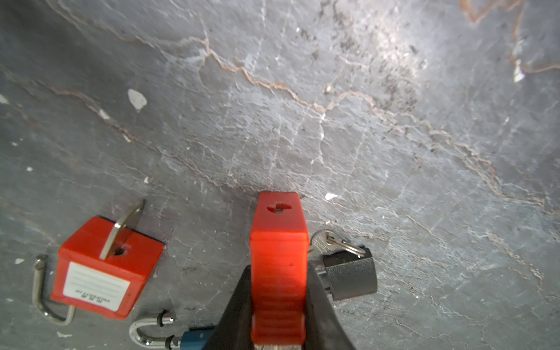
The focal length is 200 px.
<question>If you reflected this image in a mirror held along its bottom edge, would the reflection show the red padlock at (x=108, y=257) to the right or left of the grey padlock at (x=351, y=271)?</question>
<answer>Left.</answer>
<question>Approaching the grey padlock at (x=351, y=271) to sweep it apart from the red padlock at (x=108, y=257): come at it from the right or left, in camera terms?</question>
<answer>Left.</answer>
